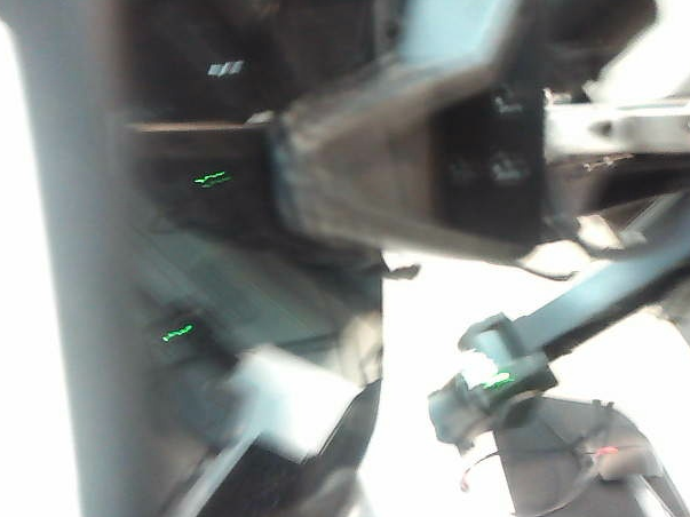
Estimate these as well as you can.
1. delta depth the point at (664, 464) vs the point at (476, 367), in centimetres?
23.0 centimeters.
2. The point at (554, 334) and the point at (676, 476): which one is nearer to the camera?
The point at (554, 334).
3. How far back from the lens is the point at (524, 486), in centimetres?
51.5 centimeters.
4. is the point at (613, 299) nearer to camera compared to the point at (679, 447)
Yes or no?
Yes.
